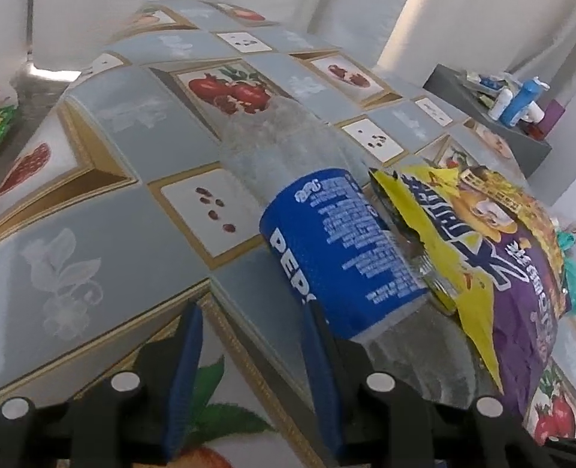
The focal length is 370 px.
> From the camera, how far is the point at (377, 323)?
Relative to the camera, the point at (377, 323) sits at a depth of 6.4 inches.
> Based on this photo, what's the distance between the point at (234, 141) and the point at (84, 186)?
The point at (84, 186) lies at a distance from the point at (234, 141) of about 4.9 inches.
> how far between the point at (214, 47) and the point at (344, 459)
The actual distance between the point at (214, 47) and the point at (344, 459) is close to 16.8 inches.
